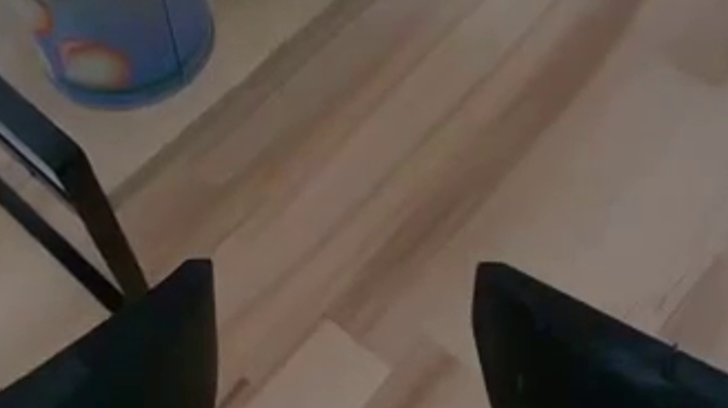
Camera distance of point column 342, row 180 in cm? 41.6 centimetres
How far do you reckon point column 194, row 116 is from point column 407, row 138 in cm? 20.0 centimetres
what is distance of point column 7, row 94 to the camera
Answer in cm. 21.3 centimetres
